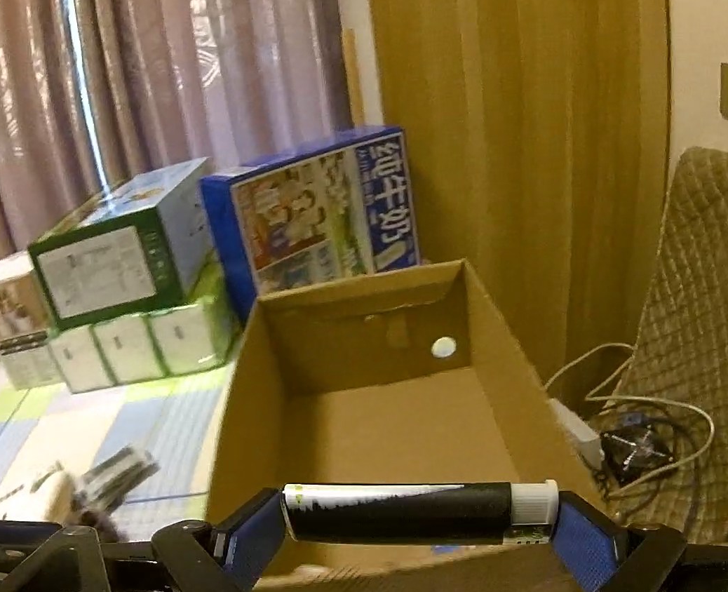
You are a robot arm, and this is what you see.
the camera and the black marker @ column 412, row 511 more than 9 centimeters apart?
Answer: yep
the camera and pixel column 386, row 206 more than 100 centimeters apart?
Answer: nope
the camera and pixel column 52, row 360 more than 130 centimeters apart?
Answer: nope
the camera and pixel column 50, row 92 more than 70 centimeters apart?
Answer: yep
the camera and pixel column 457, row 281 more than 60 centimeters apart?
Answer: nope
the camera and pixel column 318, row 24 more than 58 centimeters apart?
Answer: yep
